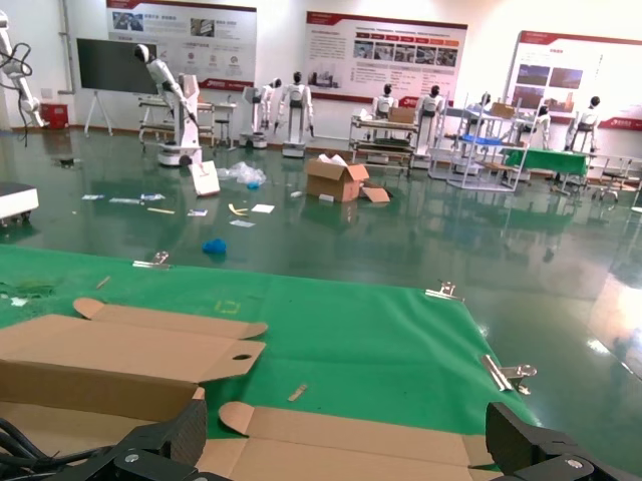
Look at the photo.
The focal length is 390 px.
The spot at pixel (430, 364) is 0 inches above the tabletop.
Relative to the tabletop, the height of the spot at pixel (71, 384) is 1 inch.
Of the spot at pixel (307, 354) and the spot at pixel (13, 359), the spot at pixel (307, 354) is lower.
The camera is 13 inches above the tabletop.
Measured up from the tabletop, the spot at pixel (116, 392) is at 1 inch.
